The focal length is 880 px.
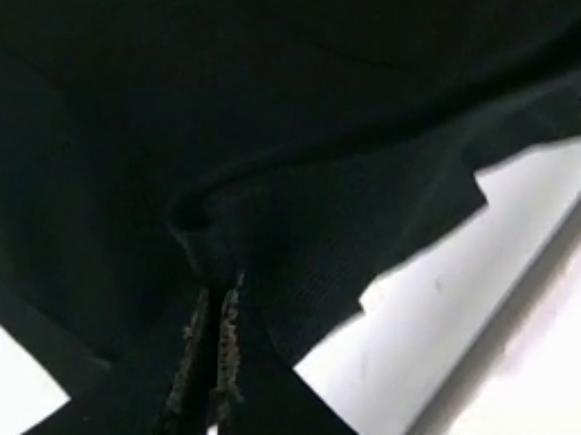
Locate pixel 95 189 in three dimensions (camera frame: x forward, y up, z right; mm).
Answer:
(243, 8, -54)

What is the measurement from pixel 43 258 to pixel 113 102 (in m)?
0.048

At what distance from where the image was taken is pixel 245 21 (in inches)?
9.69

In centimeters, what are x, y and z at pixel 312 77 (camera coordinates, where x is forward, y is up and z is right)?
(25.5, 4.1, 0.6)

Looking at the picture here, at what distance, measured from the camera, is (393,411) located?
0.414 meters

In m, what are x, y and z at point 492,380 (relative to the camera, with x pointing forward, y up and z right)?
(0.433, -0.078, 0.097)

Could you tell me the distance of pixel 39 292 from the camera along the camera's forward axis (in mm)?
248

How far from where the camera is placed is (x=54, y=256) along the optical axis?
0.245 metres

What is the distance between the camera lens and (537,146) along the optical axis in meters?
0.377

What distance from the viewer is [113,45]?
238 millimetres

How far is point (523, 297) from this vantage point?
1.380ft

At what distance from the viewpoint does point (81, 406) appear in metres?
0.090

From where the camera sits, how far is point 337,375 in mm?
381
